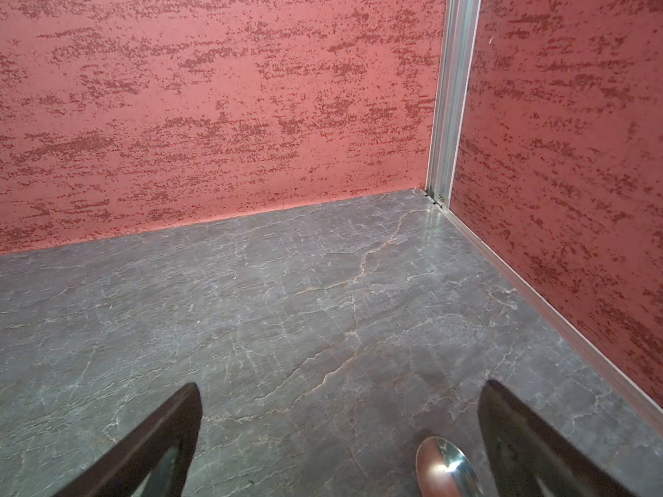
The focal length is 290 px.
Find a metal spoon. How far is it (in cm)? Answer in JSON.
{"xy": [446, 474], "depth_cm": 16.6}
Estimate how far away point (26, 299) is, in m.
0.331
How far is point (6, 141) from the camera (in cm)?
36.6
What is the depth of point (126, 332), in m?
0.282
